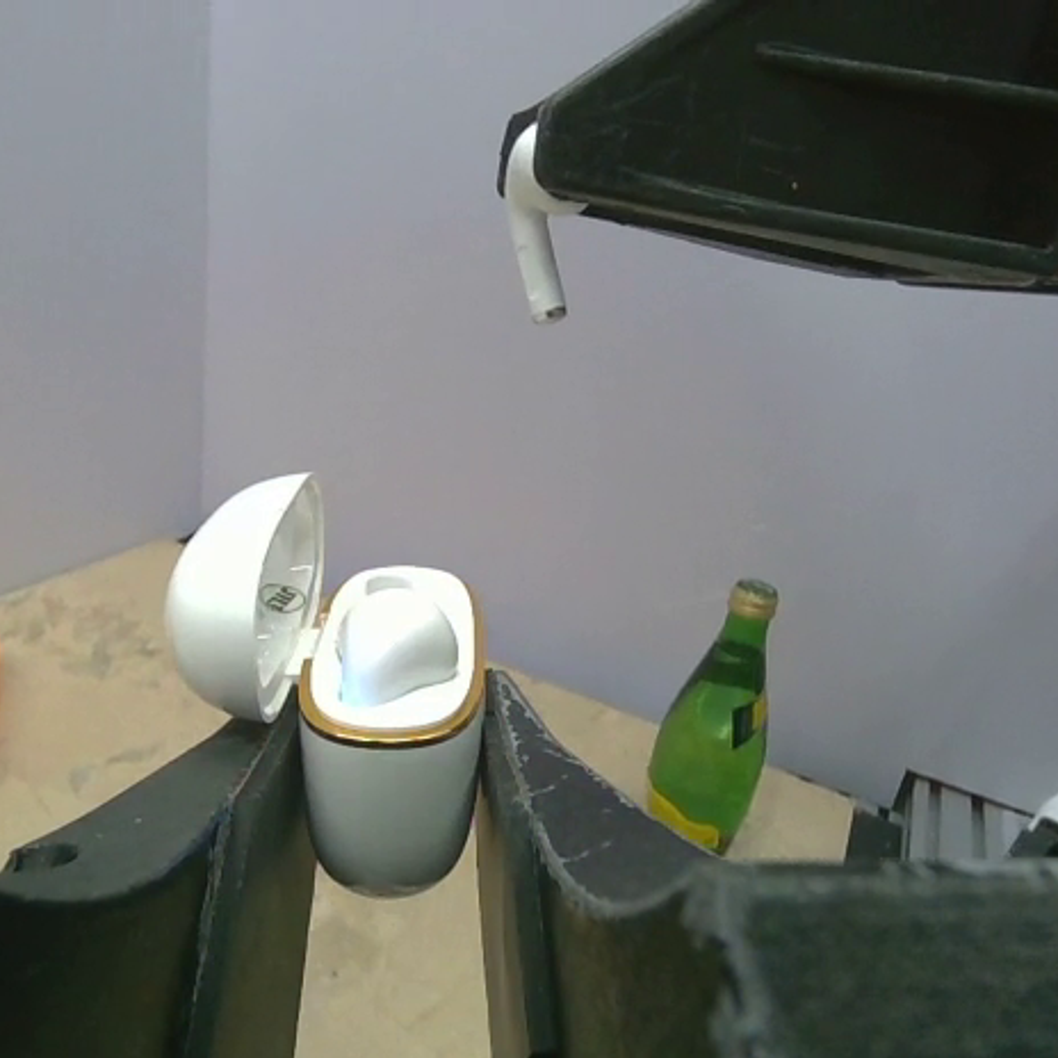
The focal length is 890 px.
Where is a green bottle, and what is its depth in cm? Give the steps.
Location: (710, 753)
Edge pixels: (678, 696), (764, 725)
Size in the image = sqrt((764 - 678)^2 + (725 - 696)^2) = 91 px
Physical size ≈ 5.4 cm
Distance = focal length * physical size / size in the image = 890 * 5.4 / 91 = 52.8 cm
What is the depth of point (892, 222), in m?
0.137
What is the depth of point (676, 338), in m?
0.684
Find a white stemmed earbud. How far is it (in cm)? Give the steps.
Location: (395, 639)
Edge pixels: (338, 649), (456, 643)
Size in the image = sqrt((456 - 338)^2 + (649 - 643)^2) = 118 px
Physical size ≈ 1.4 cm
Distance = focal length * physical size / size in the image = 890 * 1.4 / 118 = 10.6 cm
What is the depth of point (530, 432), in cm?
76.5
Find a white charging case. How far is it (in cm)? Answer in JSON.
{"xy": [391, 769], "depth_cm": 10.0}
